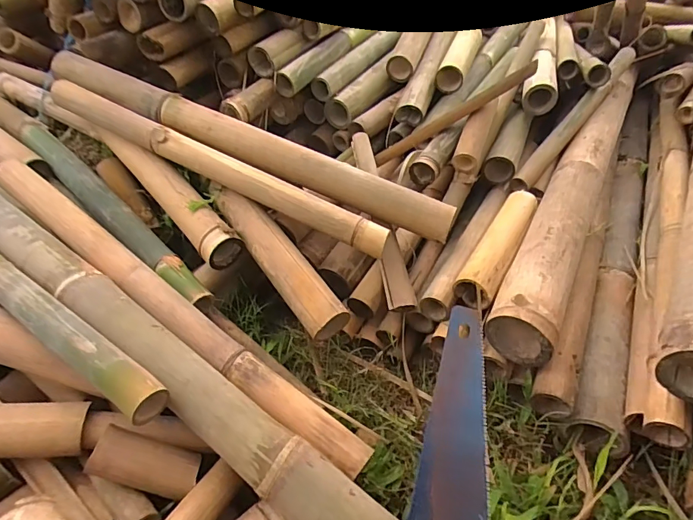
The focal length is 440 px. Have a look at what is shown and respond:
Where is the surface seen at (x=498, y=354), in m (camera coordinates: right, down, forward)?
(0.220, 0.137, 0.639)

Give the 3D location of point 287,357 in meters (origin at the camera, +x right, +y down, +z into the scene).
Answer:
(-0.104, 0.171, 0.773)

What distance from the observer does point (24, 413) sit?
0.561 metres

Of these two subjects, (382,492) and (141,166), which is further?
(141,166)

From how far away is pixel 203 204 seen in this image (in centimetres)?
74.4

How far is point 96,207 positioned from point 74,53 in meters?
0.328

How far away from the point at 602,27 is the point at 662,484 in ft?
3.668

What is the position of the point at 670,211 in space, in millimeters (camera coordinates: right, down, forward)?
(575, -86, 784)

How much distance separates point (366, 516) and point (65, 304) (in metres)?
0.454

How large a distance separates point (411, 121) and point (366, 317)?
446mm

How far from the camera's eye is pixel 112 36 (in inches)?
35.73

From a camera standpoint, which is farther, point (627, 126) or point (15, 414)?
point (627, 126)

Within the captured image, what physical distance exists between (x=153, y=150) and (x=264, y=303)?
32.8 centimetres

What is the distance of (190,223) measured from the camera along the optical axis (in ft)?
2.384

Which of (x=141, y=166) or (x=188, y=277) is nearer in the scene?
(x=188, y=277)

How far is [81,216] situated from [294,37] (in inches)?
21.11

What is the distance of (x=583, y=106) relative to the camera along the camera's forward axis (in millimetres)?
971

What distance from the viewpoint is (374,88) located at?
98.5cm

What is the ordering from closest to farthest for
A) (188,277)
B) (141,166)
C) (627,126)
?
(188,277) < (141,166) < (627,126)

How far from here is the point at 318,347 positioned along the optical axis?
2.544ft

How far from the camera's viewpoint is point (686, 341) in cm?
46.8

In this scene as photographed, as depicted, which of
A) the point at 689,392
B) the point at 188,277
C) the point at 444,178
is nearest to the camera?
the point at 689,392

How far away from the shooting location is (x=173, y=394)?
52.6cm
